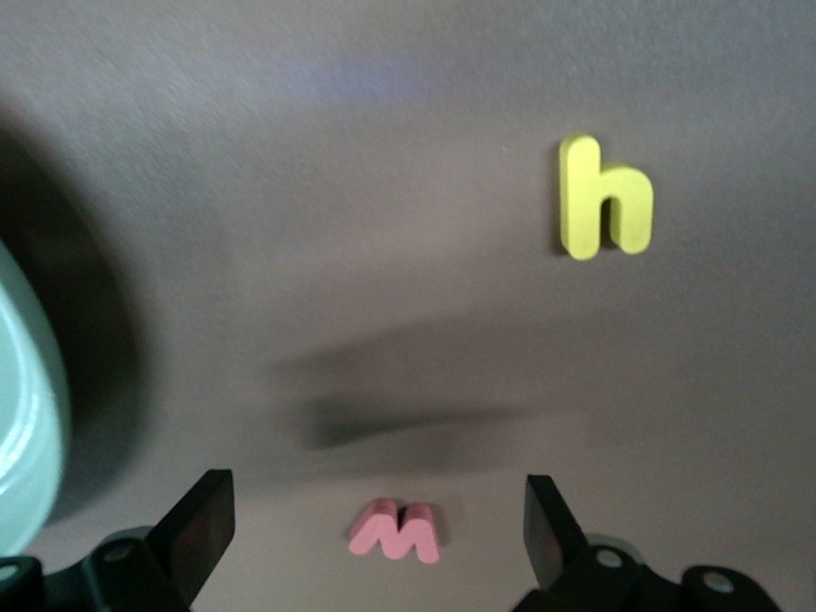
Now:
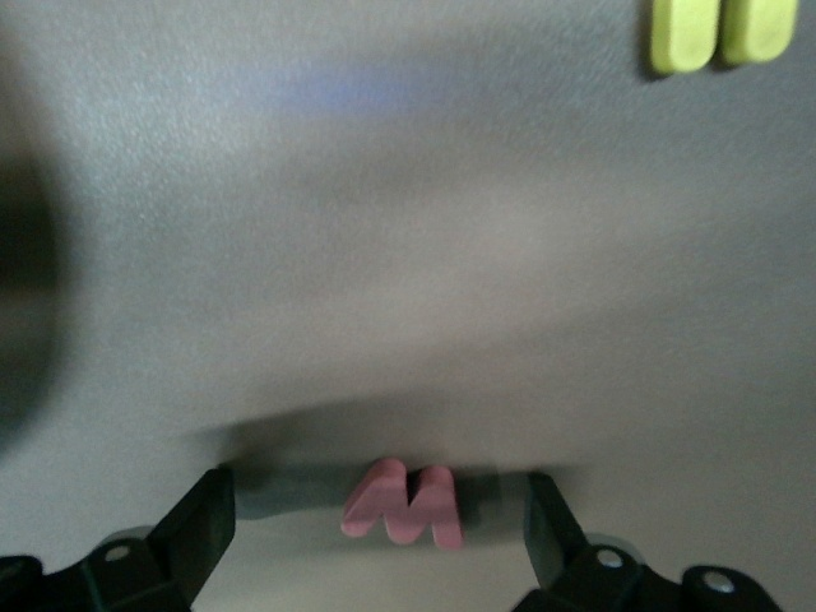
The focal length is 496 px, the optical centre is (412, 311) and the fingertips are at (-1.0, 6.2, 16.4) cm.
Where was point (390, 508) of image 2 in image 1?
[385, 535]
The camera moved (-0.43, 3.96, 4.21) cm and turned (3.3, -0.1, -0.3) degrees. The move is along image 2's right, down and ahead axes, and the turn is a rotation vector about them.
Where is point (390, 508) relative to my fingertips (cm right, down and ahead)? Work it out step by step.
In image 1: (385, 535)
Lens distortion: small
With the camera's turn undone = (385, 535) rotated by (-3.3, 0.1, 0.3) degrees = (384, 570)
Disparity in y = 570 - 508 = 62 px
Pixels from centre = 570 - 311 = 259 px
Depth = (focal length * move down - pixels from centre * move ahead) / disparity = (496 * 3.96 - 259 * 4.21) / 62 = (1964.16 - 1090.39) / 62 = 873.77 / 62 = 14.1 cm
Right of the camera = (x - centre x) * depth / focal length = (390 - 412) * 14.1 / 496 = -0.6 cm
Down from the camera = (y - centre y) * depth / focal length = (508 - 311) * 14.1 / 496 = 5.6 cm
Offset = (right, down, depth) - fingertips = (-0.6, 5.6, 14.1) - (-1.0, 6.2, 16.4) = (0.4, -0.6, -2.3) cm
Between the fingers? yes
